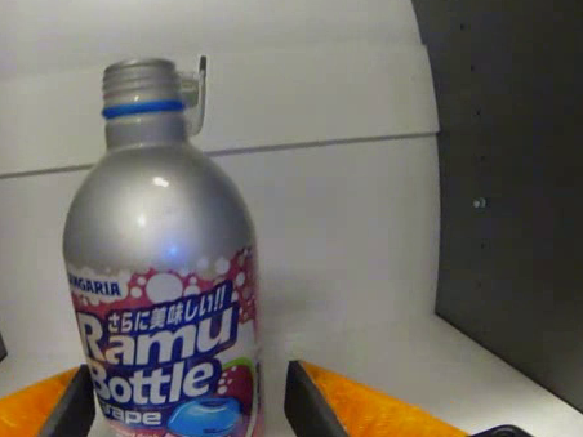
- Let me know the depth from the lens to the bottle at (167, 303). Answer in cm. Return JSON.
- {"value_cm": 10.8}
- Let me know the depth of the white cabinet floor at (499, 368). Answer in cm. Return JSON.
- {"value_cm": 21.9}
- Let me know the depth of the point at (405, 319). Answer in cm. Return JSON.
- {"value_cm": 30.7}
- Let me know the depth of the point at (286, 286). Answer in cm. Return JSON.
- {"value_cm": 27.9}
